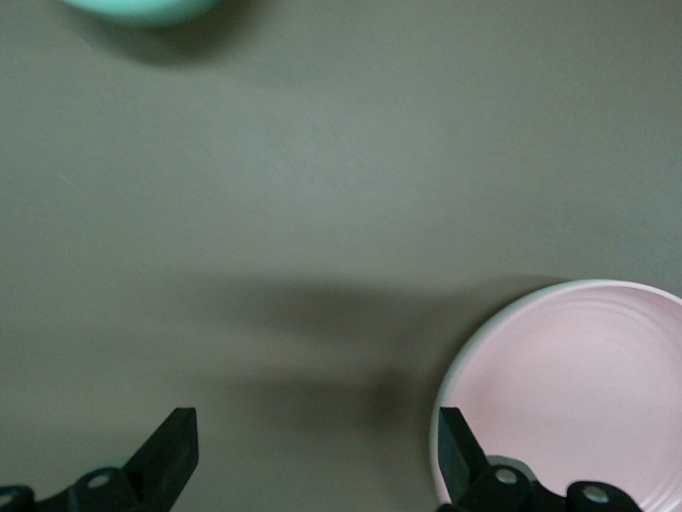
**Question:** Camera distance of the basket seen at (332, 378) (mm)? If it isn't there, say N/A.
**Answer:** N/A

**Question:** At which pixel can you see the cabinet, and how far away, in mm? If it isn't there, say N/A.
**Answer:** N/A

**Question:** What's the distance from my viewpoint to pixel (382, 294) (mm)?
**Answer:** 266

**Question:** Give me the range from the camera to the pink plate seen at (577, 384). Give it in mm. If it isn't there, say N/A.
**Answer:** 270

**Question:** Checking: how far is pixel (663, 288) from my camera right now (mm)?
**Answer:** 271

